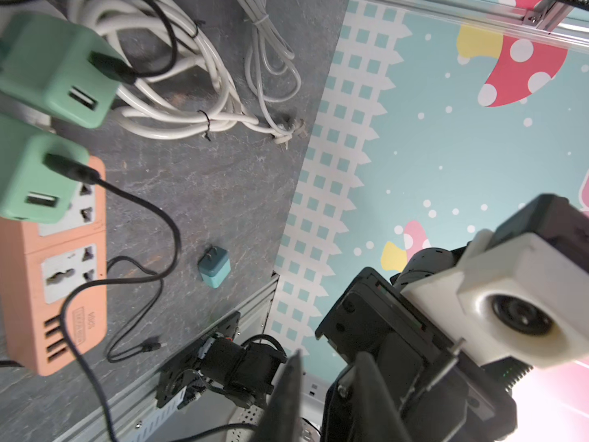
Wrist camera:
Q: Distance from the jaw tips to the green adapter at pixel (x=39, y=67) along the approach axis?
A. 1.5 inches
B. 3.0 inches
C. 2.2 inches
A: B
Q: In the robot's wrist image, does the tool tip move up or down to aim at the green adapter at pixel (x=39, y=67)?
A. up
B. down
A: A
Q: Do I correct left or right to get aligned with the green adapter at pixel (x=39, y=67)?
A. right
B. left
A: B
